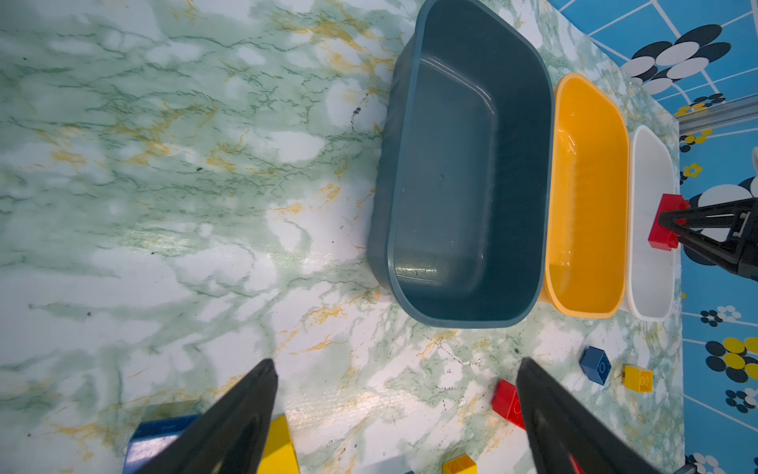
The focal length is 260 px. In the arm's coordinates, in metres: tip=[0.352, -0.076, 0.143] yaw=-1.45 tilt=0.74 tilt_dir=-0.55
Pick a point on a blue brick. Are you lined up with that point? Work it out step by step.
Blue brick: at (596, 364)
Where the gripper would land if it went straight down: (310, 305)
Error right in the image ≈ 0.381 m
Error up in the image ≈ -0.112 m
Image right, in the arm's axes = (cos(yaw), sin(yaw)) = (cos(-1.45), sin(-1.45)) = (0.121, -0.993)
Image up, in the arm's axes = (-sin(yaw), cos(yaw)) = (0.993, 0.121)
Move = error right * image right + error up * image up = 0.381 * (0.121, -0.993) + (-0.112) * (0.993, 0.121) = (-0.065, -0.392) m
New position = tip + move = (0.352, -0.076) + (-0.065, -0.392) = (0.287, -0.468) m
Distance to move = sqrt((-0.065)^2 + (-0.392)^2) = 0.397 m
Lined up (within 0.02 m)? 0.397 >= 0.02, so no
